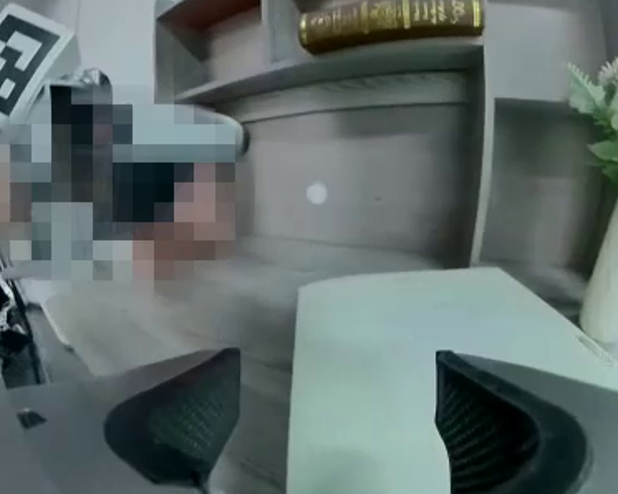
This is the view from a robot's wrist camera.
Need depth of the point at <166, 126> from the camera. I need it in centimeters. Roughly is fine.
12
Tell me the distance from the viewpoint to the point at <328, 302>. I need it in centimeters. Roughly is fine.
24
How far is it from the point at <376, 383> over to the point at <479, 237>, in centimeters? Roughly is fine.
25
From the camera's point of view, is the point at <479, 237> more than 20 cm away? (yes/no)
Yes
